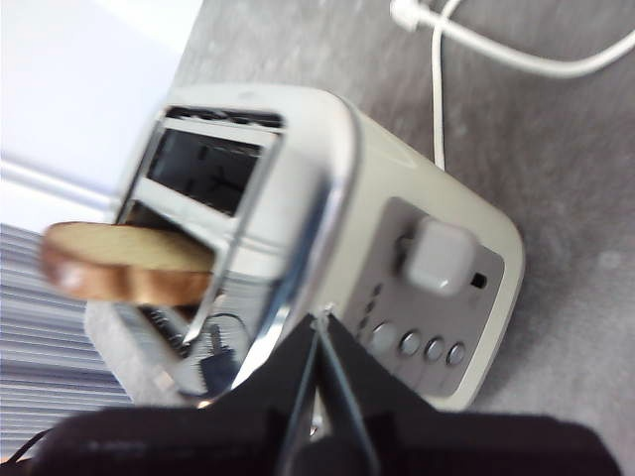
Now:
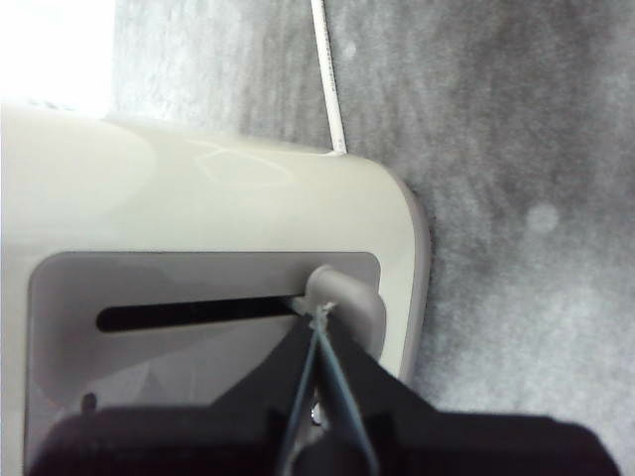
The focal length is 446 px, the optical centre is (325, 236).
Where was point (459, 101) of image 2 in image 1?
[553, 179]
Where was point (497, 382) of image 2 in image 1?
[562, 367]
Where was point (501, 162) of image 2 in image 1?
[582, 221]
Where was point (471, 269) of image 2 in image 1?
[550, 289]
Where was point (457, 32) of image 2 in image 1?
[557, 136]
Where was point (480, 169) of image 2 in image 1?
[565, 224]
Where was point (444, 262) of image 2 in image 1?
[527, 283]
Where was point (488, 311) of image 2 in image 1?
[560, 318]
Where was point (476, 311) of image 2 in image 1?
[550, 318]
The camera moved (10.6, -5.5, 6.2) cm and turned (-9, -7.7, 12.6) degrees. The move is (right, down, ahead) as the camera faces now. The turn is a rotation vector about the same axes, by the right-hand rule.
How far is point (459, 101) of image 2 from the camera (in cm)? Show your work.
Match in image 1: (553, 179)
Lens distortion: small
Corrected for the turn = (553, 179) rotated by (9, 7.7, -12.6) degrees = (618, 35)
Parallax in x = 618 - 459 = 159 px
Pixels from centre = 618 - 325 = 293 px
Depth = (focal length * move right - pixels from centre * move ahead) / parallax = (446 * 10.6 - 293 * 6.2) / 159 = (4727.6 - 1816.6) / 159 = 2911 / 159 = 18.3 cm
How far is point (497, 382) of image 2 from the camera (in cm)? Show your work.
Match in image 1: (562, 367)
Lens distortion: small
Corrected for the turn = (562, 367) rotated by (9, 7.7, -12.6) degrees = (655, 238)
Parallax in x = 655 - 497 = 158 px
Pixels from centre = 655 - 325 = 330 px
Depth = (focal length * move right - pixels from centre * move ahead) / parallax = (446 * 10.6 - 330 * 6.2) / 158 = (4727.6 - 2046) / 158 = 2681.6 / 158 = 17.0 cm
